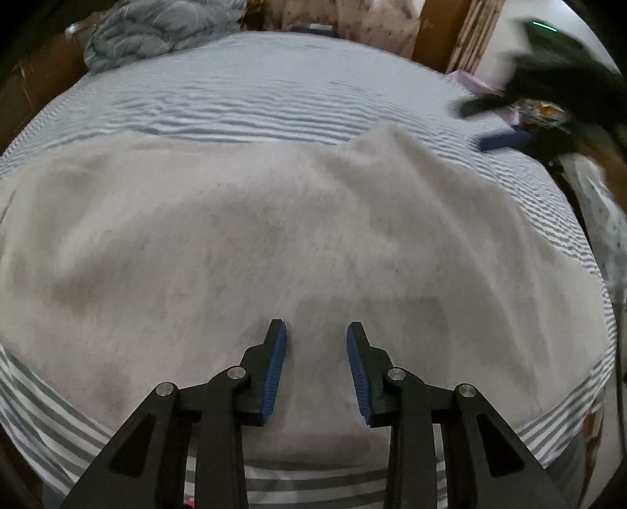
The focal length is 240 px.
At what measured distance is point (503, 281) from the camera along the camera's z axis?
0.514ft

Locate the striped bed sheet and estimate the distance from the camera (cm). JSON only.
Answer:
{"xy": [255, 90], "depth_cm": 27.4}

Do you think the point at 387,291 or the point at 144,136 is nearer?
the point at 387,291

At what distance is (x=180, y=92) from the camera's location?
0.843 feet

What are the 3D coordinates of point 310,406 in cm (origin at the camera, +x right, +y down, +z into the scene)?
(-0.2, 6.9, 10.1)

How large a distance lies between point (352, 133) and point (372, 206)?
0.14 m

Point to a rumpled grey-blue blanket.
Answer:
[156, 31]

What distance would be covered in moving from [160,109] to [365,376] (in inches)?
14.60

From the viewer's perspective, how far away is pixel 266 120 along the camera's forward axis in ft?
0.75

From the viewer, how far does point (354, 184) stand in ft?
0.55

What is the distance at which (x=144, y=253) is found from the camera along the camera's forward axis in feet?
0.36

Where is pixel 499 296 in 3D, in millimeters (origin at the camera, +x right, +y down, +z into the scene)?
(145, 26, 145)

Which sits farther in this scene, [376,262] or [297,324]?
[376,262]

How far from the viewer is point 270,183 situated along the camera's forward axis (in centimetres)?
14.8

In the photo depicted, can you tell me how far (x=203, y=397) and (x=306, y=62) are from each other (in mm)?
601

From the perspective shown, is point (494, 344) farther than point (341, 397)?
Yes

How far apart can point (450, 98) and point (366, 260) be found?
0.75 metres

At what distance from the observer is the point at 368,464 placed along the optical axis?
0.294ft

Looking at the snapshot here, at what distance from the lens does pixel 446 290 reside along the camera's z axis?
14.0 centimetres

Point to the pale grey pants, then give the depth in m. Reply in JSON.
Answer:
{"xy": [243, 234], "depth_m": 0.131}
